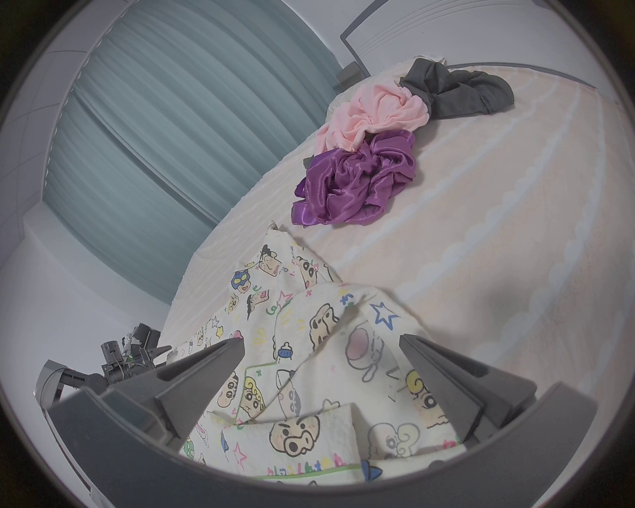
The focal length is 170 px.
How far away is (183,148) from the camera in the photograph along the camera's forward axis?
1029mm

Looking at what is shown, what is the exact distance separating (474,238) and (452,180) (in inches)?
3.46

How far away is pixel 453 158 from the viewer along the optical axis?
0.17 metres

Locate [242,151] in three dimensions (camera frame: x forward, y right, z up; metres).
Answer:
(1.190, -0.598, 0.827)

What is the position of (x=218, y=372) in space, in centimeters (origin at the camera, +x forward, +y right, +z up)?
(6.3, -4.6, -5.5)

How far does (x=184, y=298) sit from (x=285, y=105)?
1458 mm

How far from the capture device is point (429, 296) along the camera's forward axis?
0.392 ft

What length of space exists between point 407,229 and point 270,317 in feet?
0.65

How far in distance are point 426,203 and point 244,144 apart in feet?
4.80

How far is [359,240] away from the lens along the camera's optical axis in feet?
0.67

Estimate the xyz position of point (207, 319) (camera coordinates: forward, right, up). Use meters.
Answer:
(0.361, -0.269, -0.159)

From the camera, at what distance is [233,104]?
0.95 m

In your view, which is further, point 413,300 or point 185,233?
point 185,233

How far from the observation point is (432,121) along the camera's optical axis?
0.25 meters

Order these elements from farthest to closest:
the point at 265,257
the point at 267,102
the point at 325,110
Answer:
the point at 325,110 → the point at 267,102 → the point at 265,257

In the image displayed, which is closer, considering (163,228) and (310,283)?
(310,283)

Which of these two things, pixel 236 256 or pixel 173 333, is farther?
pixel 173 333

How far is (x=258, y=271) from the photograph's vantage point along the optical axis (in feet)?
0.95

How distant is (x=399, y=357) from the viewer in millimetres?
106

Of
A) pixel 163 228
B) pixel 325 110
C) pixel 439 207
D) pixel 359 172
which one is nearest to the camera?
pixel 439 207

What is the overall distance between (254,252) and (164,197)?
5.172 ft

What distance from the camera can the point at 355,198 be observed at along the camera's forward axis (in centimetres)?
19.8

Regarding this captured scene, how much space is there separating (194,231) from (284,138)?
120.8cm
